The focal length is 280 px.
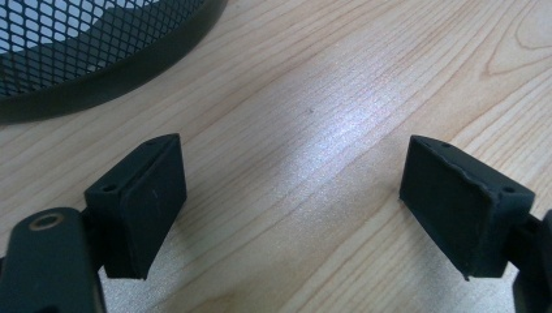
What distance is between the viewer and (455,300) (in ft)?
0.31

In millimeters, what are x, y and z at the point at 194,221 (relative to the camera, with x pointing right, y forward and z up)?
(-29, 102, -23)

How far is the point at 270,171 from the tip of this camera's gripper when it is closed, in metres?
0.01

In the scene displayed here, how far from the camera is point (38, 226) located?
0.198 ft

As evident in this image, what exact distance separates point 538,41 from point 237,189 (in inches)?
6.55

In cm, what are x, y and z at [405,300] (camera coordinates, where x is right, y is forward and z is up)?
(4.3, 9.3, -4.8)

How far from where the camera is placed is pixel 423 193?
0.08m

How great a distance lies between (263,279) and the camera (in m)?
0.10

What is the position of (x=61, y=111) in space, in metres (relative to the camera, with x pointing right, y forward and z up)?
(-0.088, 0.114, 0.018)

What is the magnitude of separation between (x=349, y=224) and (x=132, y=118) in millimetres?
97

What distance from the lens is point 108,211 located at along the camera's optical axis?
6.3 cm

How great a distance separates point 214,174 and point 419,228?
0.08 m

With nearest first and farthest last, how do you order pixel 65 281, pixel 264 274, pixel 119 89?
pixel 65 281
pixel 264 274
pixel 119 89

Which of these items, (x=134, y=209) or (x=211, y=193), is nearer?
(x=134, y=209)

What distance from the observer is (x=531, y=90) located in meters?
0.13

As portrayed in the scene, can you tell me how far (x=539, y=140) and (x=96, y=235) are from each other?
0.538ft

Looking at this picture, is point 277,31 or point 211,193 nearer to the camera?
point 211,193

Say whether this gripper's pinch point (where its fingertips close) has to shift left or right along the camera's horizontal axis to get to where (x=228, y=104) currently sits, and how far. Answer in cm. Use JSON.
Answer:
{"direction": "left", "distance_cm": 2.5}

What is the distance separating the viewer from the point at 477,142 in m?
0.12

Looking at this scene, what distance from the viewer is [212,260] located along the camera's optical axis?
9.7 centimetres

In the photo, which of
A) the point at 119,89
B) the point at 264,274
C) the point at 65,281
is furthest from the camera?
the point at 119,89

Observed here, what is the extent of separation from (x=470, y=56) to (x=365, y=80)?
5.6cm

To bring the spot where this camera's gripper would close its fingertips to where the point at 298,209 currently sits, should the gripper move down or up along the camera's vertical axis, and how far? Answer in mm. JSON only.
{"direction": "down", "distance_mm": 24}

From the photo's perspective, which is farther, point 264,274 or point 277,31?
point 277,31

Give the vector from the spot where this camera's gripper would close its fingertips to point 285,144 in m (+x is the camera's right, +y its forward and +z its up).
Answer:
(-0.001, 0.007, 0.000)

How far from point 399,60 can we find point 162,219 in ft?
0.41

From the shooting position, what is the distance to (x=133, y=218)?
6.6 cm
